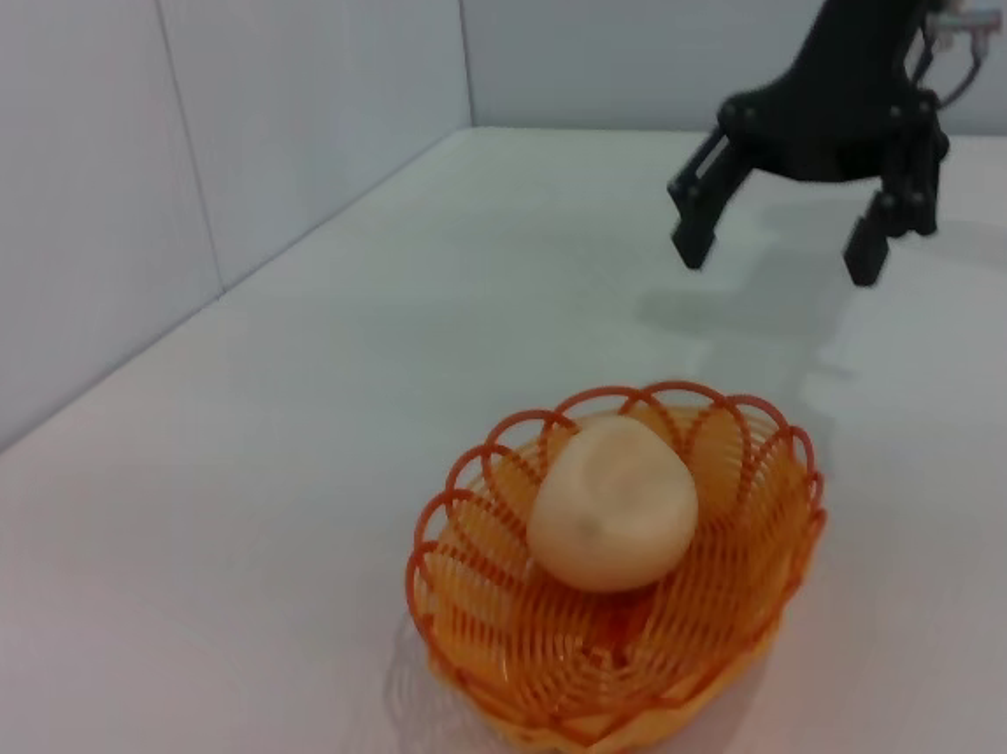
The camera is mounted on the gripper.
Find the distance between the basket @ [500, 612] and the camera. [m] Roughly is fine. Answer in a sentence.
Relative to the camera, the basket @ [500, 612] sits at a depth of 0.36 m.
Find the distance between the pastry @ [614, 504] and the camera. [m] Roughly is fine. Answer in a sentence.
Relative to the camera, the pastry @ [614, 504] sits at a depth of 0.37 m.
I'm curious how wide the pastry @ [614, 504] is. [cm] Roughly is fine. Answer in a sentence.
The pastry @ [614, 504] is roughly 6 cm across.
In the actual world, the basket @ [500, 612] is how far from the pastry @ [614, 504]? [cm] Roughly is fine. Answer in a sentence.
The basket @ [500, 612] and the pastry @ [614, 504] sit about 5 cm from each other.
